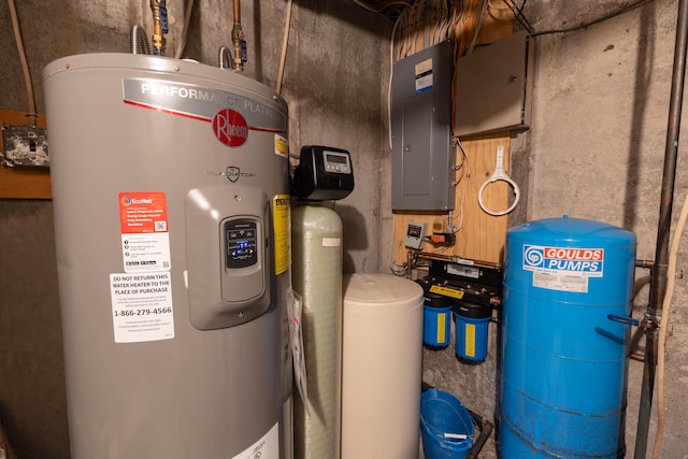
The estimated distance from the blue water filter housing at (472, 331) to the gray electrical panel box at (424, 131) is 3.3 ft.
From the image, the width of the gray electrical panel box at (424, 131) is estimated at 1.0 ft.
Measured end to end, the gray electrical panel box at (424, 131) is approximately 2.7 ft.
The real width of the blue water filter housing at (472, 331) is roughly 0.5 ft.
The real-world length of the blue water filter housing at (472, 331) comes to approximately 0.9 ft.
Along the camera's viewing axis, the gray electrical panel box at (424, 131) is 5.9 ft out.
